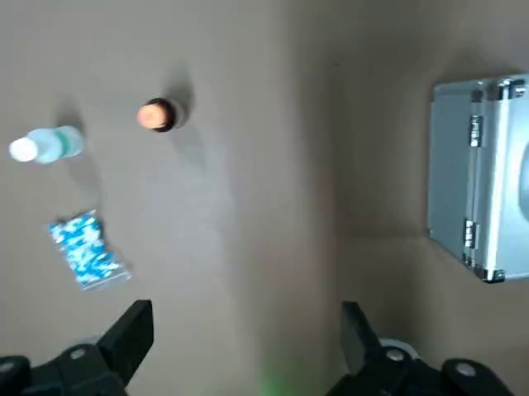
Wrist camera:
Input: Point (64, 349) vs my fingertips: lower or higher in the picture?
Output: lower
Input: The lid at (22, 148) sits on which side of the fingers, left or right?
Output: left
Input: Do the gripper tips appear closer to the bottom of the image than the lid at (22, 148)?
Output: yes
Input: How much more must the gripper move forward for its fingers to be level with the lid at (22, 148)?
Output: 25.0 centimeters
